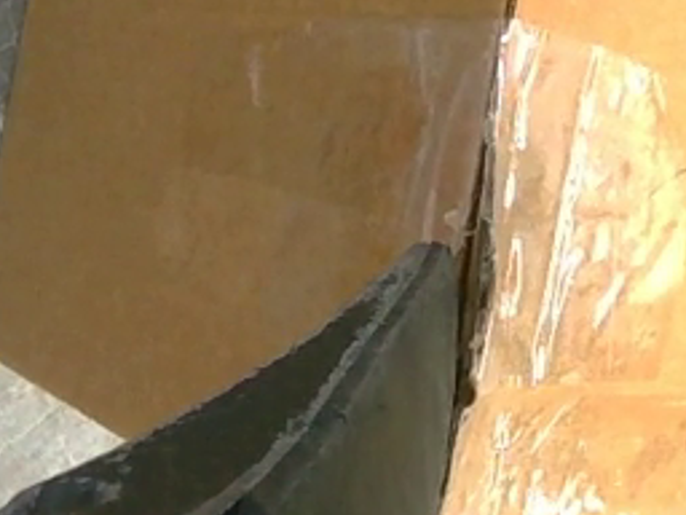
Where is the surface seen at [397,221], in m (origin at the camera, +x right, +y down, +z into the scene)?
(0.008, -0.005, 0.168)

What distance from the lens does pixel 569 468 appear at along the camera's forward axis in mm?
171

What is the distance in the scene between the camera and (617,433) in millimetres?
176

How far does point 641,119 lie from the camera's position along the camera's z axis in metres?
0.167

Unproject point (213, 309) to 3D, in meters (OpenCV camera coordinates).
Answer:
(-0.020, 0.008, 0.209)

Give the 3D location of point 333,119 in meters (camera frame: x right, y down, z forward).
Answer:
(-0.001, -0.021, 0.183)

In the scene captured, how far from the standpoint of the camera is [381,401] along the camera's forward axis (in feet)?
0.342

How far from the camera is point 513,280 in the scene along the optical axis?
0.517ft

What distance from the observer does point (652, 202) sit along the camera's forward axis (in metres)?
0.172

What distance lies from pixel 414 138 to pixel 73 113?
111 millimetres

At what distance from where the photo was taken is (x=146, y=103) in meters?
0.232

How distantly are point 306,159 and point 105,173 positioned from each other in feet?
0.220

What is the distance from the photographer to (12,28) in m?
0.279

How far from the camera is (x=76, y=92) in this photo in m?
0.255
